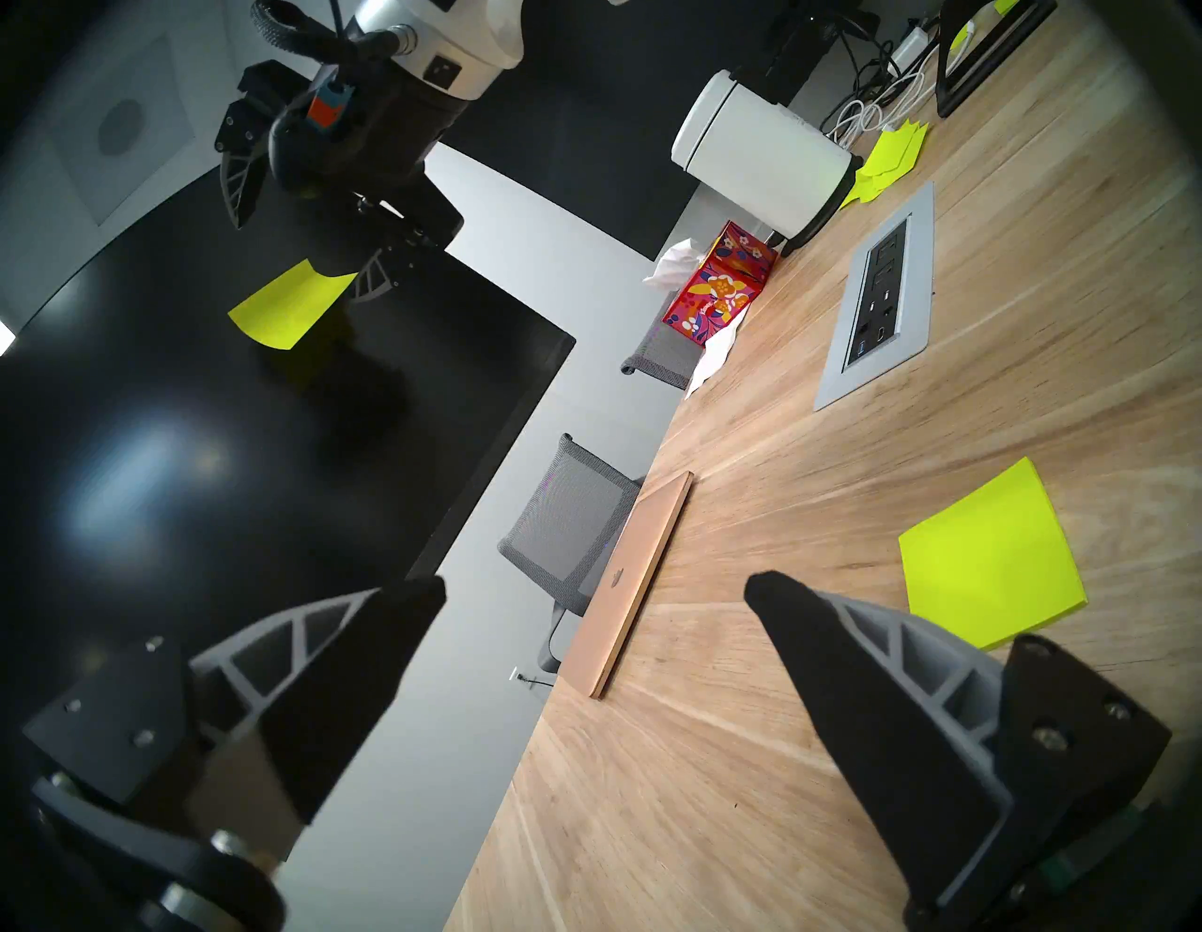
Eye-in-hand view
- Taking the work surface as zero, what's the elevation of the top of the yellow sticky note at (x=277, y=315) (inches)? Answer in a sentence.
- Its top is 16.6 inches up.
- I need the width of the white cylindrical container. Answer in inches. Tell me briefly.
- About 6.4 inches, judging by the image.
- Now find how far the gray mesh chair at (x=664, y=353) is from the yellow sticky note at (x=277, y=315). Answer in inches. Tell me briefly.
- Best guess: 34.6 inches.
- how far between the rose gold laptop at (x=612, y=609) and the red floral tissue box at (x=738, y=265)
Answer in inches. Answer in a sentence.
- They're about 25.6 inches apart.
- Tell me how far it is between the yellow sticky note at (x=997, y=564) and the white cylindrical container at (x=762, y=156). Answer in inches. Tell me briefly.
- roughly 27.4 inches
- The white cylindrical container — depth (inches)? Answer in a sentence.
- The camera is 25.1 inches from the white cylindrical container.
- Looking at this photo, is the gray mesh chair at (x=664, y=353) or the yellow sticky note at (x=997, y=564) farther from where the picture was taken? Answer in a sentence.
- The gray mesh chair is more distant.
